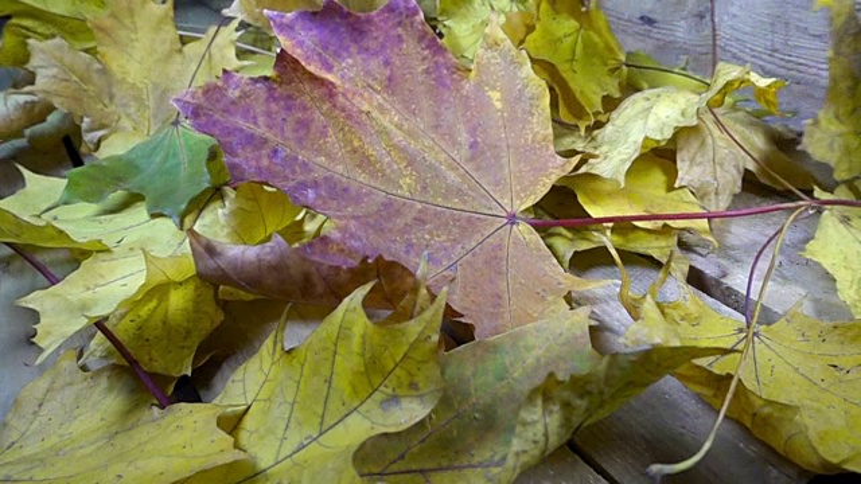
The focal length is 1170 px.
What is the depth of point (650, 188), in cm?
55.9
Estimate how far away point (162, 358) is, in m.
0.480
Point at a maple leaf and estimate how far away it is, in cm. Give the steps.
Location: (694, 136)
Opposite edges: (557, 144), (778, 139)
Size in the image = sqrt((778 - 557)^2 + (144 - 139)^2) = 221 px
Actual size: about 10.7 cm
Depth = focal length * actual size / size in the image = 1170 * 10.7 / 221 = 56.6 cm
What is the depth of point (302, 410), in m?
0.427
